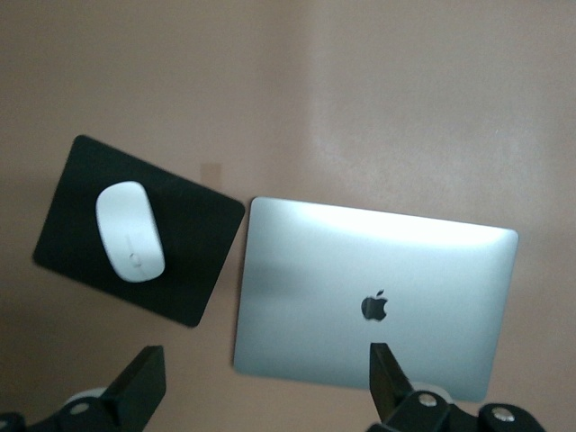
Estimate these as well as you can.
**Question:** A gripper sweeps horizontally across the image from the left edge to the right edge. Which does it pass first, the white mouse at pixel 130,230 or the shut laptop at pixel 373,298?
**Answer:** The white mouse.

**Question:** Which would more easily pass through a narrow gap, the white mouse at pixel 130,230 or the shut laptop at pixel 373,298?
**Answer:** The white mouse.

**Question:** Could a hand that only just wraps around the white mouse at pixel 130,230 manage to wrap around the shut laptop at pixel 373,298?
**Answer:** No.

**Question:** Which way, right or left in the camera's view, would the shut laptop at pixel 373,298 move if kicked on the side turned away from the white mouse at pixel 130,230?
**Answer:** Left.

